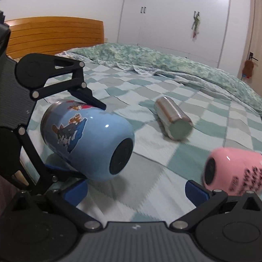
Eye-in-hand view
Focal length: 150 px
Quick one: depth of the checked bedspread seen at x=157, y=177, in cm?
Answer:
Approximately 23cm.
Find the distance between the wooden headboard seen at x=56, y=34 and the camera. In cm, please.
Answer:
Approximately 130cm.
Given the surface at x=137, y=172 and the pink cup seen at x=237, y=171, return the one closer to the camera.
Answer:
The pink cup seen at x=237, y=171.
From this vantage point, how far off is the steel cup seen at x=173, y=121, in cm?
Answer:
Approximately 32cm.
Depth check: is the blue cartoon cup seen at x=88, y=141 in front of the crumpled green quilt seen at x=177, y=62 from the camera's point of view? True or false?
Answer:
True.
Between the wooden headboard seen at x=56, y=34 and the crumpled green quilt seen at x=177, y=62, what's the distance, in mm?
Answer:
Approximately 1385mm.
